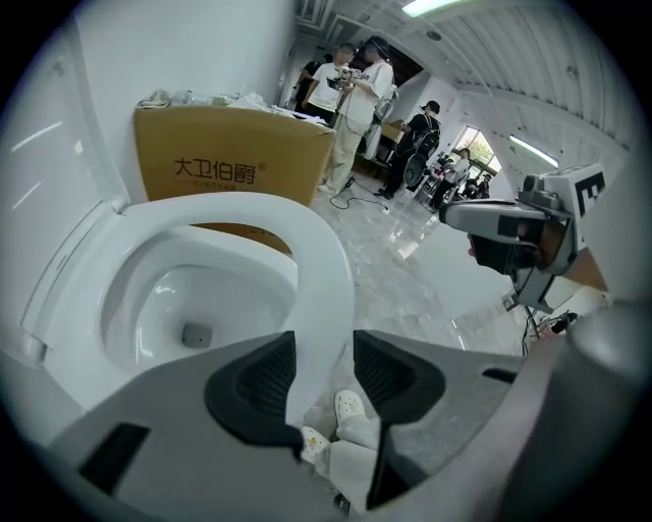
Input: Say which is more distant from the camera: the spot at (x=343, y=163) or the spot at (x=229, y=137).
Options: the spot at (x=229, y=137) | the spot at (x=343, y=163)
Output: the spot at (x=343, y=163)
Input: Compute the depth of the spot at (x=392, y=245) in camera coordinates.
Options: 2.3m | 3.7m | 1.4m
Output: 1.4m
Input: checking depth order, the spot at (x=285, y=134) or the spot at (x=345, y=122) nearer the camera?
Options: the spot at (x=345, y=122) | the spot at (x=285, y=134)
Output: the spot at (x=285, y=134)
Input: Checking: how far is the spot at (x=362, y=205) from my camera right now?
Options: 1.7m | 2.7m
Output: 1.7m
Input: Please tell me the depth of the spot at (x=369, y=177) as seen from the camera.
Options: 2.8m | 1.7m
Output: 2.8m
